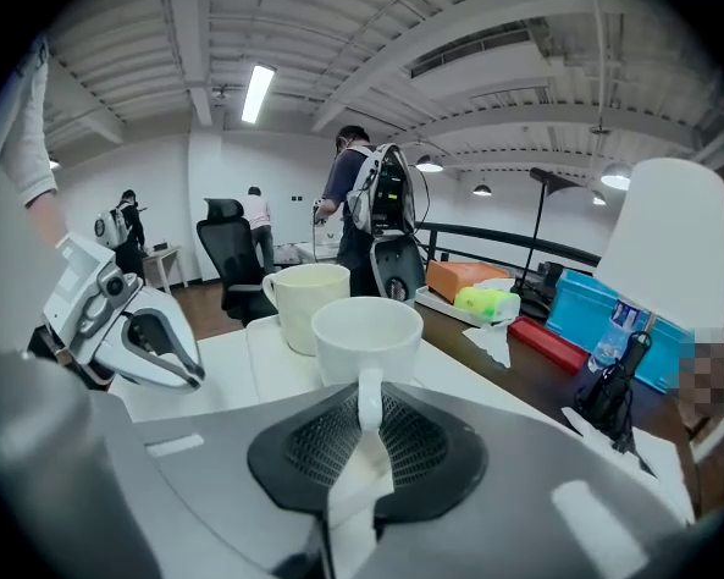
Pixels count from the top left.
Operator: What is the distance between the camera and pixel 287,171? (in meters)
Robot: approximately 3.112 m
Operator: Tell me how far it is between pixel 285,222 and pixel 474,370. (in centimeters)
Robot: approximately 382.3 cm
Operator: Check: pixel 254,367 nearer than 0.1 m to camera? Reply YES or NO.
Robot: NO
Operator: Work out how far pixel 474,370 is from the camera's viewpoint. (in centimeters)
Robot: approximately 26.9 cm
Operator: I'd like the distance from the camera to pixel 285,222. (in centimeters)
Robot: approximately 338.1 cm
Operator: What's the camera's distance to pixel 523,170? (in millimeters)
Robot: approximately 3350 mm
